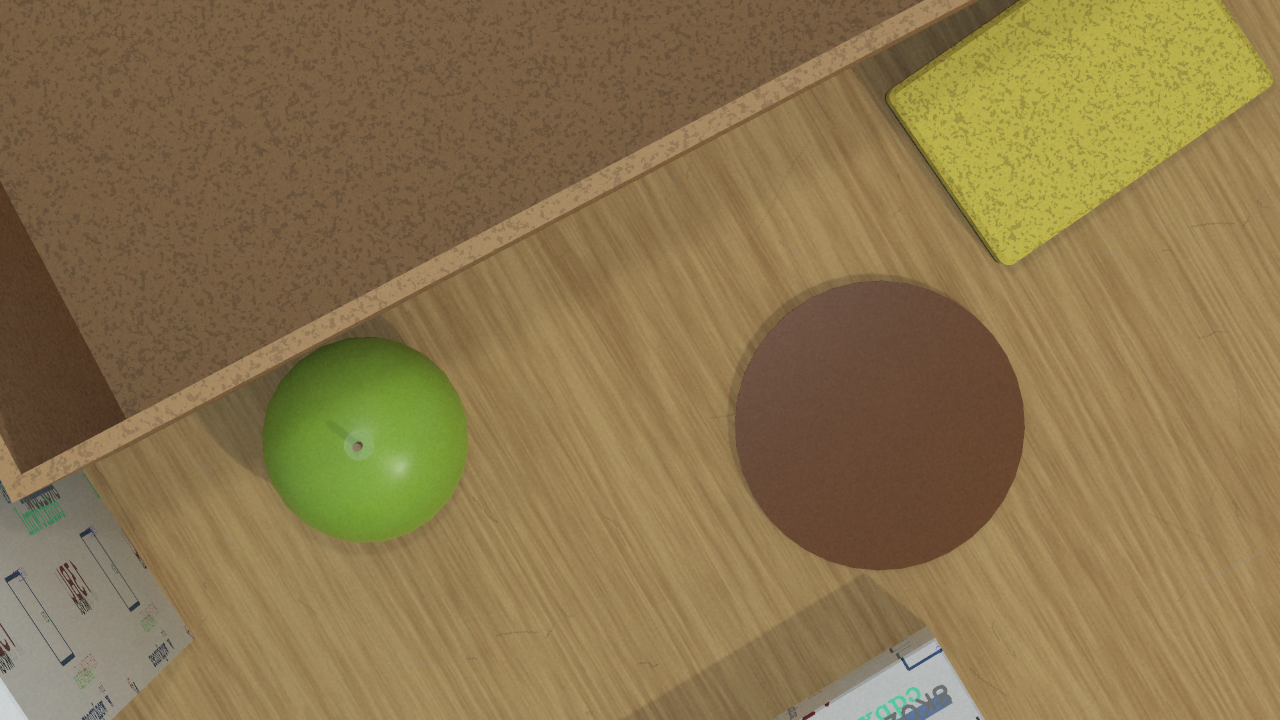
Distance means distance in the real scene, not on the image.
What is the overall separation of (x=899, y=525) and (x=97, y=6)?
299 millimetres

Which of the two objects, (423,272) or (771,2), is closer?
(423,272)

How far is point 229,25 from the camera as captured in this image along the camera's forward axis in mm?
1238

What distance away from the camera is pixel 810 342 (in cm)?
124.1

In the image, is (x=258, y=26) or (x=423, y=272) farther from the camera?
(x=258, y=26)

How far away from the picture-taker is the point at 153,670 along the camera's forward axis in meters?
1.151

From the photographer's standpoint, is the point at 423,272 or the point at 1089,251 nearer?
the point at 423,272

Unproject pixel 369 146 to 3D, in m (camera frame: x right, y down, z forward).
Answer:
(-0.085, -0.067, 1.239)

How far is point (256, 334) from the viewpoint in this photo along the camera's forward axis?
1.242 meters

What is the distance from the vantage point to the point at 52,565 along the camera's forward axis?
3.633 ft

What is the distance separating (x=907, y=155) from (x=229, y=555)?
0.248 meters

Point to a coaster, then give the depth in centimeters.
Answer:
[879, 425], 124.2 centimeters

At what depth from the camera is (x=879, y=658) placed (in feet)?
4.065

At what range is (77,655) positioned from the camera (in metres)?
1.064

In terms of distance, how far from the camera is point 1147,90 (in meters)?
1.215

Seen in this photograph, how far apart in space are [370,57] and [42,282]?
0.124 m

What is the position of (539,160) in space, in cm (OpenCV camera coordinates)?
(-3.2, -6.3, 124.0)

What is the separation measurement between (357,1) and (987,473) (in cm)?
24.7
